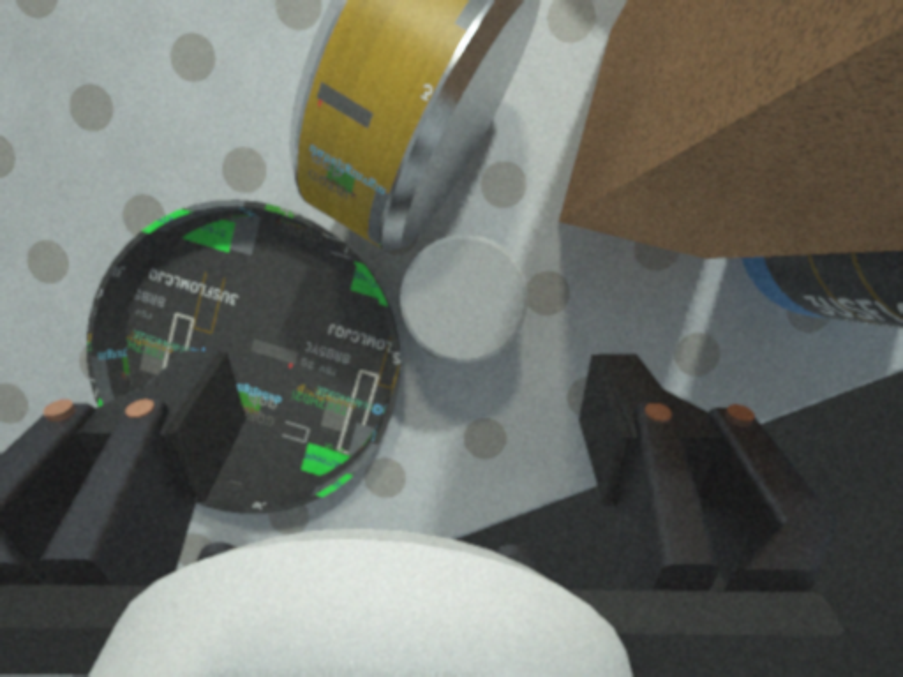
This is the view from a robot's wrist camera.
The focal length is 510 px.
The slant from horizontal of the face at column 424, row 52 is 2 deg.
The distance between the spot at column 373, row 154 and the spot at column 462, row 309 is 57 mm.
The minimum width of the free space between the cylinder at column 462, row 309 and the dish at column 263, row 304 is 7 mm.
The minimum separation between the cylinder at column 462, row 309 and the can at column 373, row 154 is 5 mm.
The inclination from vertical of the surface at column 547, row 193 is 90 deg.
